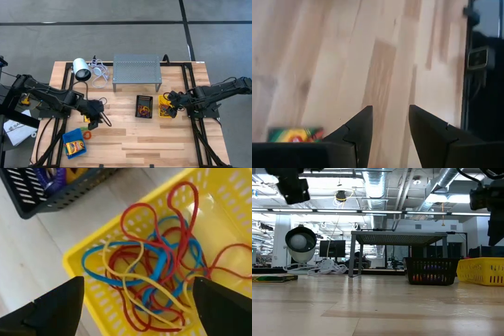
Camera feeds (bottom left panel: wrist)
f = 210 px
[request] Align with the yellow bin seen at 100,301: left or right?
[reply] left
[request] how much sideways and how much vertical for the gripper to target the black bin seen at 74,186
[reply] left: 47 mm, then up: 43 mm
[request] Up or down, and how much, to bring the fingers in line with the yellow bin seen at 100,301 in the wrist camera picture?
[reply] down: 45 mm
